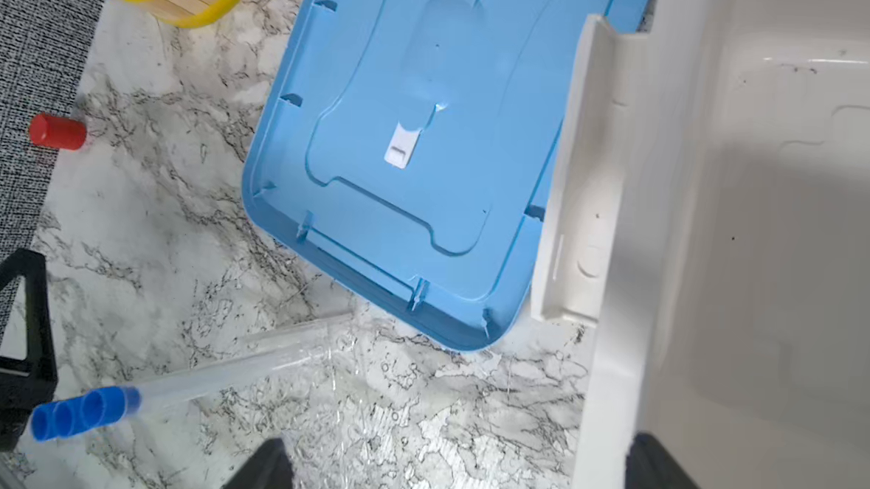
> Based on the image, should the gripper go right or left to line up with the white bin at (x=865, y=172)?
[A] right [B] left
A
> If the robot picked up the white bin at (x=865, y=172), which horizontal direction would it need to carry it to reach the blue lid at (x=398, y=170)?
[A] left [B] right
A
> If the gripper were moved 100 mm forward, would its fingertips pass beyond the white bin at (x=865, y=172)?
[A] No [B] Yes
A
